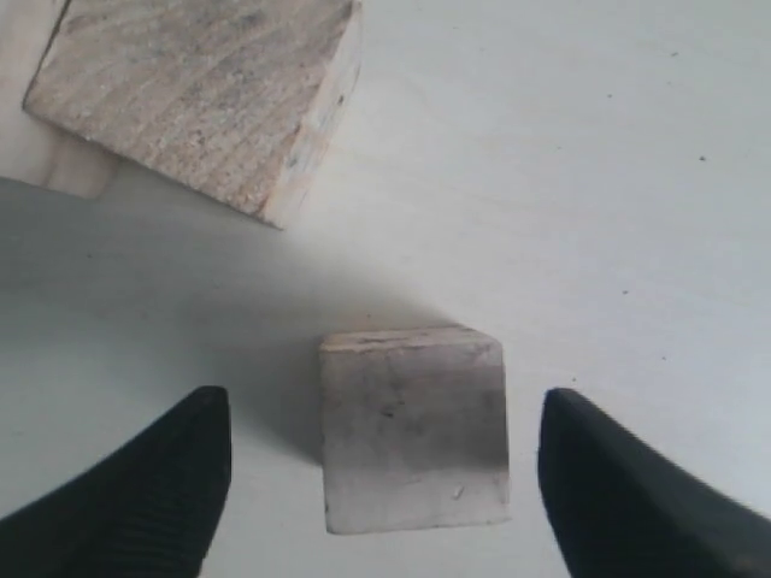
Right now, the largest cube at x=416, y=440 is 9 mm from the gripper tips.
